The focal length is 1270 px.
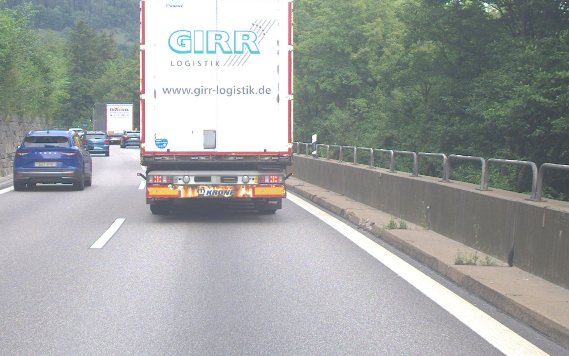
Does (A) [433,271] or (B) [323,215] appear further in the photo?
(B) [323,215]

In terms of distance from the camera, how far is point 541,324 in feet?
33.0

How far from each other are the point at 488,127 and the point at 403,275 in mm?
24239

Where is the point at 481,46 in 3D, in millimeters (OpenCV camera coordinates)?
(6304, -4194, 40749)

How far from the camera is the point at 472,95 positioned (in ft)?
130

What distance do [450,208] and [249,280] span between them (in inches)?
207

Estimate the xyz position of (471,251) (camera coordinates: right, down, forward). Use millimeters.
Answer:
(2310, 899, 15716)

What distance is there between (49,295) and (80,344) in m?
2.83

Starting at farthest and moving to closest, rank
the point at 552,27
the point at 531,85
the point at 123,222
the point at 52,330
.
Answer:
1. the point at 552,27
2. the point at 531,85
3. the point at 123,222
4. the point at 52,330

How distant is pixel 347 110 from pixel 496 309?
180ft

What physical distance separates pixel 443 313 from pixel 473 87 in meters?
29.2

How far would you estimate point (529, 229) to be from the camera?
530 inches

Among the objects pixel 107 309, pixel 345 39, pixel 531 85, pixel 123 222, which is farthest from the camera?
pixel 345 39

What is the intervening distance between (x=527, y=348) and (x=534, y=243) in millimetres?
3940

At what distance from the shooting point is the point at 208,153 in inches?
803

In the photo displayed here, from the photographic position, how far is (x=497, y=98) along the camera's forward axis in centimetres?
3621

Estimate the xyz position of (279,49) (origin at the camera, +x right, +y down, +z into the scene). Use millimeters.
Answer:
(-88, -2048, 20372)

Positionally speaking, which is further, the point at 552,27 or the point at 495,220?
the point at 552,27

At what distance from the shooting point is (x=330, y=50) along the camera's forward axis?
2788 inches

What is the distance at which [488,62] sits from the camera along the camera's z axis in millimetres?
38041

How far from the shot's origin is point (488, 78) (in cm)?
3751

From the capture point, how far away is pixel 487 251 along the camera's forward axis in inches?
610

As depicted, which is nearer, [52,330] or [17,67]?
[52,330]
